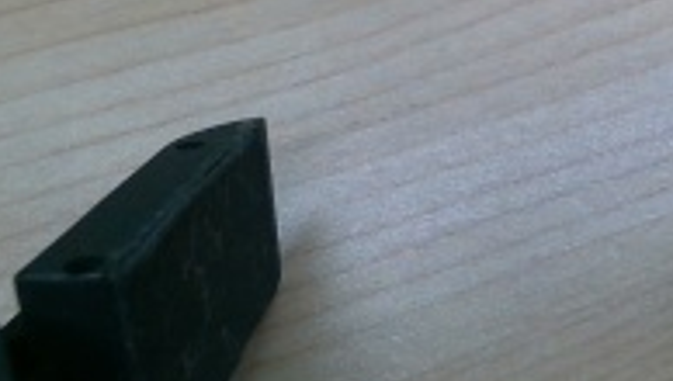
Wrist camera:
Let me know the depth of pixel (664, 8).
Around 0.113 meters
What distance is pixel (588, 64) from the camera at?
Around 0.112 meters
Distance of pixel (53, 12) from the lens?
Around 0.133 meters
From the camera, how far is pixel (293, 164)?
Around 0.114 meters
Distance of pixel (289, 278) from the lens?
Around 0.107 meters
